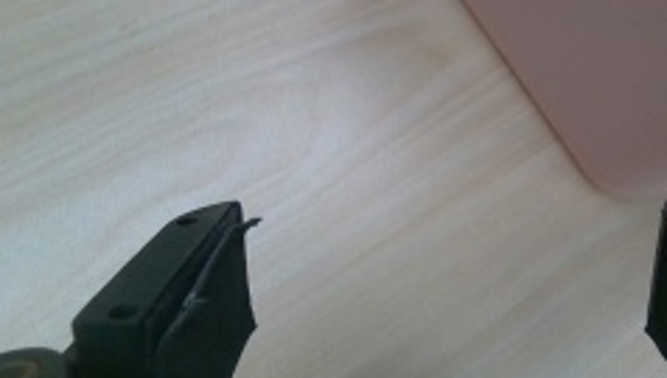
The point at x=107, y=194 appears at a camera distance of 20 cm.
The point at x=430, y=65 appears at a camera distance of 23 cm.
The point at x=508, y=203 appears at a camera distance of 23 cm.
